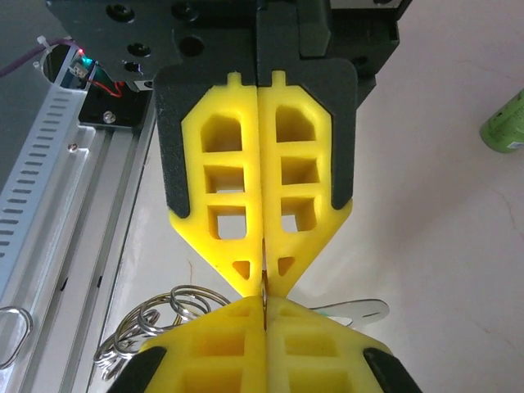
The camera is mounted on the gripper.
Hey, is the green cylinder within 100 centimetres of your fingertips right now? Answer yes or no.
=> Yes.
